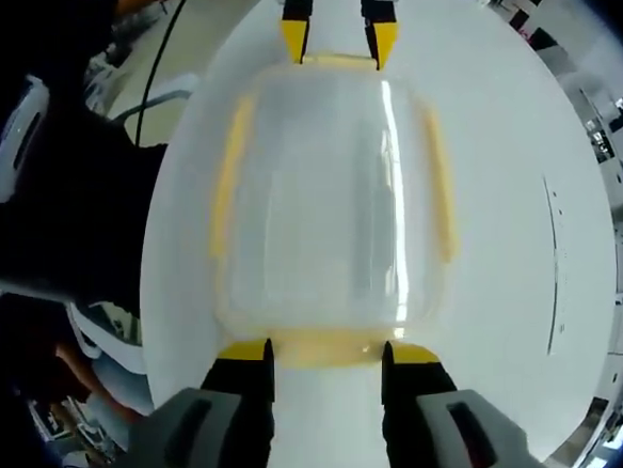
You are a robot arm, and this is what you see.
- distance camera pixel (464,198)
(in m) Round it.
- Roughly 0.20 m.
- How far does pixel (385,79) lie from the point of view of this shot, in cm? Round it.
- Roughly 24 cm.
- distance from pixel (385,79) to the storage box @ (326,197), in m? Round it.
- Roughly 0.19 m.
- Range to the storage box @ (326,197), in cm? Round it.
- Roughly 20 cm.
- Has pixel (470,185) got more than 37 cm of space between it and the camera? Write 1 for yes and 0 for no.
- 0
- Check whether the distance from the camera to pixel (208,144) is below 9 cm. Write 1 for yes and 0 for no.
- 0
